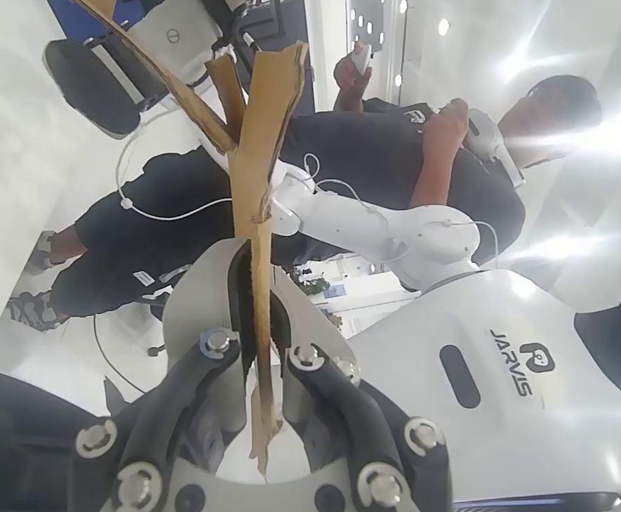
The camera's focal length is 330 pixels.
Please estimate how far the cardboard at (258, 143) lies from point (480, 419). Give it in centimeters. 37.1
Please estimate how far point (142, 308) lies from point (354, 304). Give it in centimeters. 458.0
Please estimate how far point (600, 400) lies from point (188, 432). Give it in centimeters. 43.5
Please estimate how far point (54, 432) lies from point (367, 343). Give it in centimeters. 71.7
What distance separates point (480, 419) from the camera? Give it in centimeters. 34.9
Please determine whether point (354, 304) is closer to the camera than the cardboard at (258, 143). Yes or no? no
